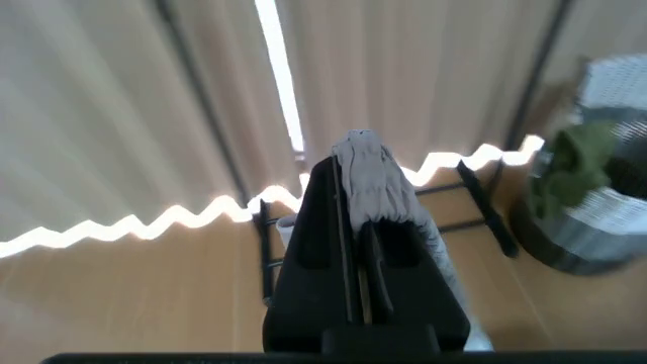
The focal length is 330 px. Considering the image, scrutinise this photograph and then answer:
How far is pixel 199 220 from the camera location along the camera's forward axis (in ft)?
3.869

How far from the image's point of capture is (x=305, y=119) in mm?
940

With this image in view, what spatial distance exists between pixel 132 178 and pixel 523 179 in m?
1.286

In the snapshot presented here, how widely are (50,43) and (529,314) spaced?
51.97 inches

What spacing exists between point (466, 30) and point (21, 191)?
1.356m

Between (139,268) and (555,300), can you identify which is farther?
(139,268)

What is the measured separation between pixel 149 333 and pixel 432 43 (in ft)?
3.678

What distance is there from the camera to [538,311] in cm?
87.0

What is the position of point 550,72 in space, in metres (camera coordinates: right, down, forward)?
(0.658, -0.317, 0.938)

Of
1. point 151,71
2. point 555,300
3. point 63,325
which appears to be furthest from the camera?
point 63,325

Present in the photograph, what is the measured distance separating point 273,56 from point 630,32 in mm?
950

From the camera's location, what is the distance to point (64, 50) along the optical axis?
712 mm

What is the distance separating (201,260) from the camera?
108.6 centimetres

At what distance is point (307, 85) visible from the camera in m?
0.865

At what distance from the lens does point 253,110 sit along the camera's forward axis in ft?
3.032

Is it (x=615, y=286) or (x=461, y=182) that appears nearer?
(x=615, y=286)

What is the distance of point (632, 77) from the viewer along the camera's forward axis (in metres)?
0.839

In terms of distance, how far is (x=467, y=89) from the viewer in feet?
3.147

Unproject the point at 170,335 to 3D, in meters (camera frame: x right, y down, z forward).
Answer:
(-0.437, 0.442, 0.947)

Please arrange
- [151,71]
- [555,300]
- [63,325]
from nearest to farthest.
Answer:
[151,71]
[555,300]
[63,325]

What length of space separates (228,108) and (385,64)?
43.6 centimetres

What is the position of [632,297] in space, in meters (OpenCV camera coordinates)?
(0.820, 0.304, 0.864)

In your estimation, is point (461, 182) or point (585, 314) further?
point (461, 182)
